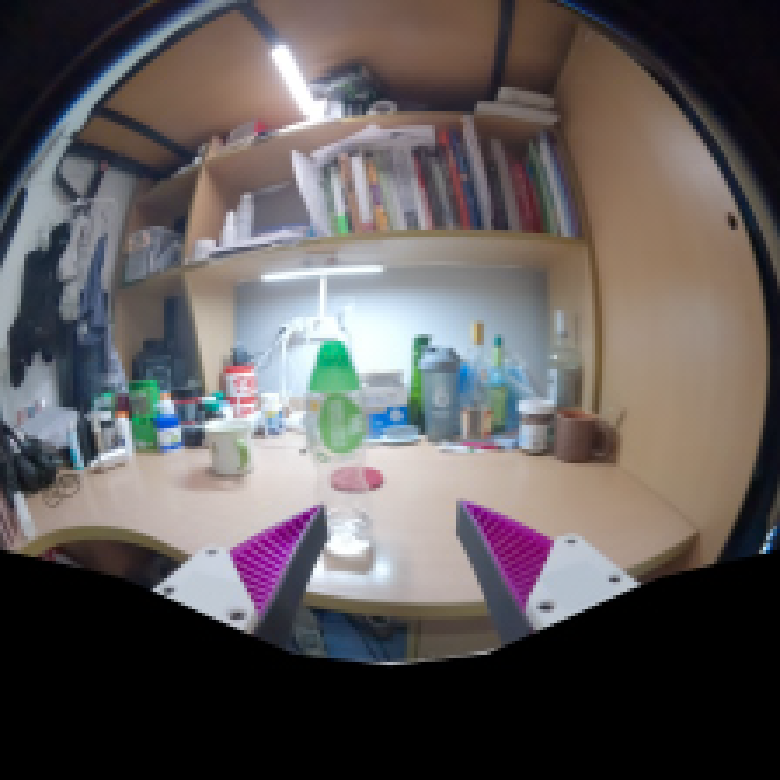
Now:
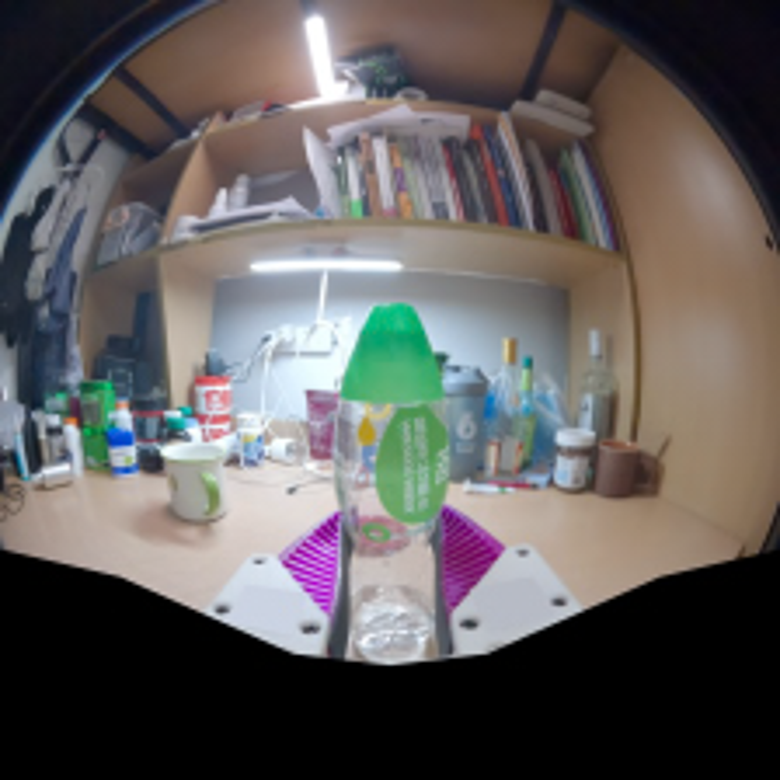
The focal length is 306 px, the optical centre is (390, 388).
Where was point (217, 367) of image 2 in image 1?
[242, 357]
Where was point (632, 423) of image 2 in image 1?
[594, 395]
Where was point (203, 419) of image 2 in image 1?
[234, 401]
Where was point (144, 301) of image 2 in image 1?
[171, 305]
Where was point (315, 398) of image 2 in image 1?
hidden
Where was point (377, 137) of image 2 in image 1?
[354, 155]
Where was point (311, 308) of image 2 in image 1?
[318, 301]
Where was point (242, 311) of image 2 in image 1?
[260, 308]
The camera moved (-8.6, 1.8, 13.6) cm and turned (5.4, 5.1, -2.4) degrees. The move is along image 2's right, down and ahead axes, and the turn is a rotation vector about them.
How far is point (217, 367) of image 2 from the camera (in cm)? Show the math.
Same point in image 1: (242, 357)
Lens distortion: too large to triangulate
Estimated depth ≈ 64.3 cm
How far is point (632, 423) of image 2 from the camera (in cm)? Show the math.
Same point in image 1: (594, 395)
Lens distortion: too large to triangulate
Estimated depth ≈ 46.1 cm
